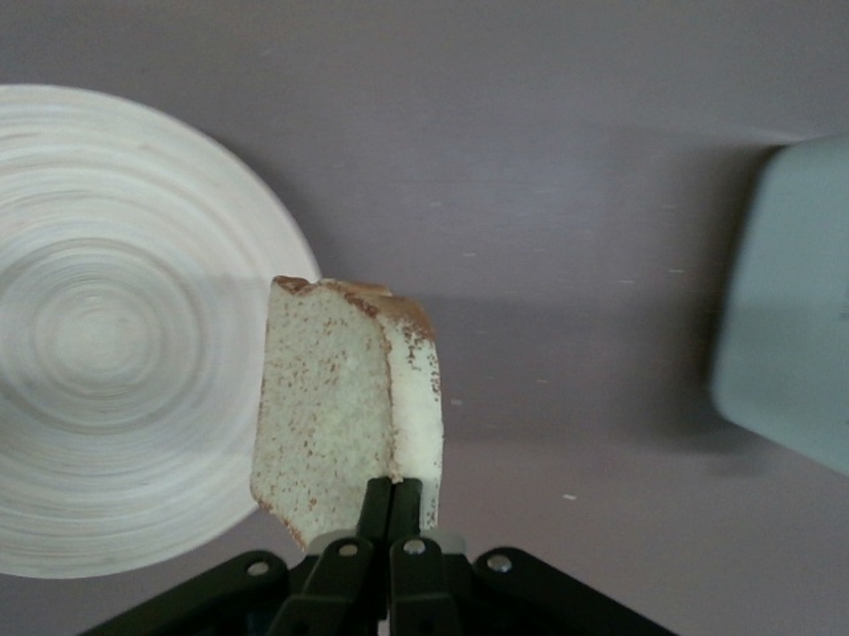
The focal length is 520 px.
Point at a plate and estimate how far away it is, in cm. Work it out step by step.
Position in the image: (106, 331)
Endpoints: (160, 114), (160, 561)
Size in the image = 561 - 114 = 447 px
Actual size ≈ 29.4 cm
Distance from the camera = focal length * actual size / size in the image = 520 * 29.4 / 447 = 34.2 cm
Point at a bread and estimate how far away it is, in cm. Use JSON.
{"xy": [338, 398], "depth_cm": 17.0}
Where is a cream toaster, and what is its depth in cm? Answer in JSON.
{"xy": [797, 331], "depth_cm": 37.0}
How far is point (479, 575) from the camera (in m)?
0.107
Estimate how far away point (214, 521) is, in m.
0.355
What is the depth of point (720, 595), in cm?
51.2
